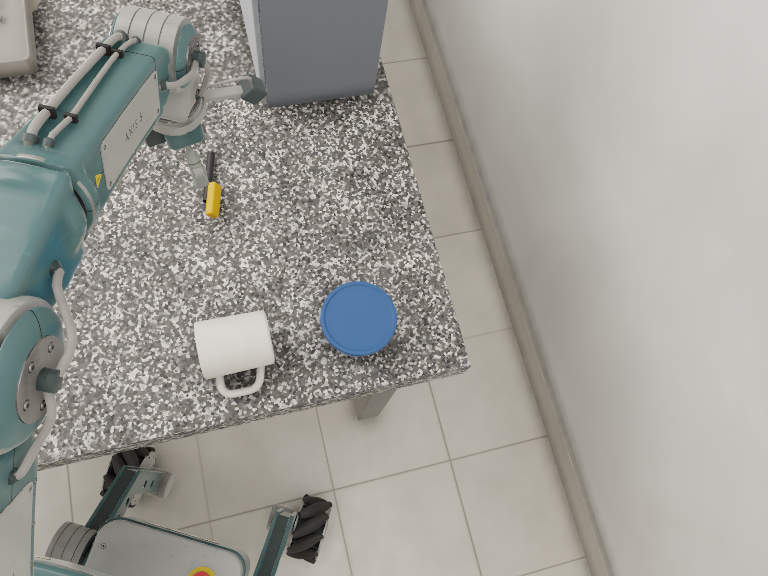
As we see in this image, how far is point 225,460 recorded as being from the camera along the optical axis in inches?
62.68

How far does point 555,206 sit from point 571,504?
749mm

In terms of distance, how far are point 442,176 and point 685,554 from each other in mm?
1155

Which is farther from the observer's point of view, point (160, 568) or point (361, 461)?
point (361, 461)

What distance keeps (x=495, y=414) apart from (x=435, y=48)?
108.6 centimetres

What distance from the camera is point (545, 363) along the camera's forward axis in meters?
1.656

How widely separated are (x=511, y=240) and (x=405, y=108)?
56.9 cm

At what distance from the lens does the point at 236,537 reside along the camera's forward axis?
153.8cm

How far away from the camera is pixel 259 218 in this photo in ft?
3.321

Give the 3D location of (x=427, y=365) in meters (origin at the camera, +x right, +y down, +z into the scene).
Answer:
(0.064, 0.114, 0.964)

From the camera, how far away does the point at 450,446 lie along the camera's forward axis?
166.4 centimetres

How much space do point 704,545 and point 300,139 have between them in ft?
3.220

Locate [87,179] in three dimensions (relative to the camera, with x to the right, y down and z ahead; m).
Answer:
(-0.210, -0.077, 0.464)

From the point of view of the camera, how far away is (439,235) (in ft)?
6.099

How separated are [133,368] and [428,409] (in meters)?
0.925

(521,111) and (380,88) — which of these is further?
(521,111)

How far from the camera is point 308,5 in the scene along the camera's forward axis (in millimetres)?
885

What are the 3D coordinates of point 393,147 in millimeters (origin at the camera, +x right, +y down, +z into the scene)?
(16, -232, 1081)

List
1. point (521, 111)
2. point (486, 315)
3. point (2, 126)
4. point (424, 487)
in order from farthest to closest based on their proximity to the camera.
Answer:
point (486, 315), point (424, 487), point (521, 111), point (2, 126)

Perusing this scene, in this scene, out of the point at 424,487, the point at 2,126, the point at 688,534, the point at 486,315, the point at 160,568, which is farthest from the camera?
the point at 486,315

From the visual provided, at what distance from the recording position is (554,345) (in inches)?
62.31

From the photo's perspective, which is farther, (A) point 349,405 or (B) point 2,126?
(A) point 349,405

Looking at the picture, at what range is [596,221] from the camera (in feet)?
4.204
